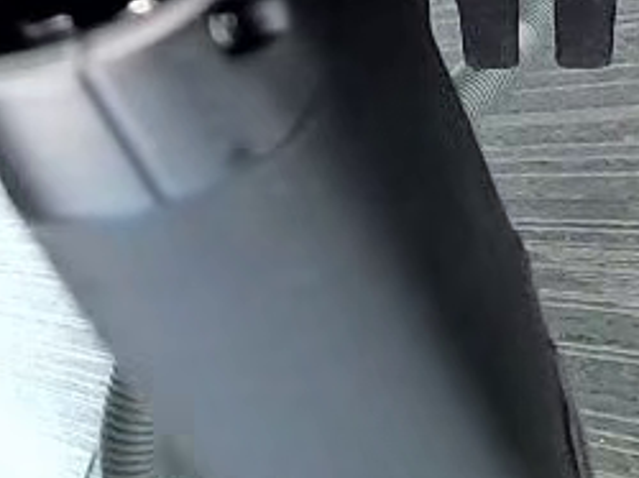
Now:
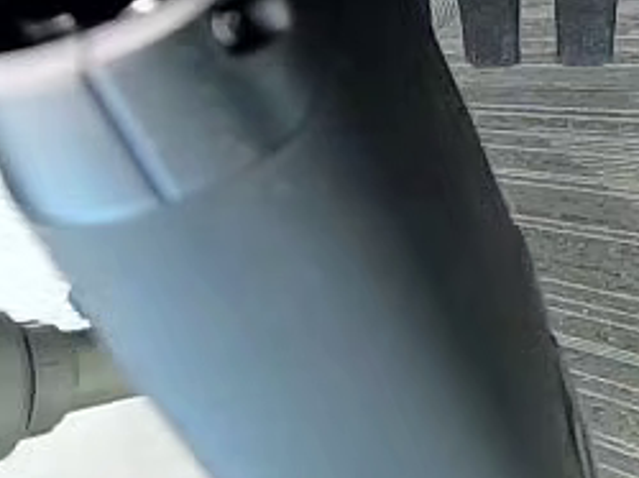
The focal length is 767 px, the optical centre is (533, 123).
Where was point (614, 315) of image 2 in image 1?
[635, 444]
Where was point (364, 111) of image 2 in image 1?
on the gripper
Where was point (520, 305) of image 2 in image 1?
on the gripper
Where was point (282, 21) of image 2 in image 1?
on the gripper
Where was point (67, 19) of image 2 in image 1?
on the gripper
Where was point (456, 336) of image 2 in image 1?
on the gripper
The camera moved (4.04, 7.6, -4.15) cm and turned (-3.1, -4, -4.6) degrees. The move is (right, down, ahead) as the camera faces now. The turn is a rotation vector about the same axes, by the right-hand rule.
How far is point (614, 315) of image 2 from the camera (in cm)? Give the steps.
In image 1: (635, 444)
Lens distortion: small
Corrected for the turn = (635, 444) rotated by (3.1, 4, 4.6) degrees = (663, 408)
Parallax in y = 408 - 315 = 93 px
Pixels from centre = 408 - 123 = 285 px
Depth = (focal length * move down - pixels from centre * move ahead) / parallax = (767 * 7.6 - 285 * (-4.15)) / 93 = (5829.2 - (-1182.75)) / 93 = 7011.95 / 93 = 75.4 cm
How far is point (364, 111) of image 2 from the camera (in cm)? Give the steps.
In image 1: it moves with the camera, so can't triangulate
Estimated depth ≈ 5.2 cm
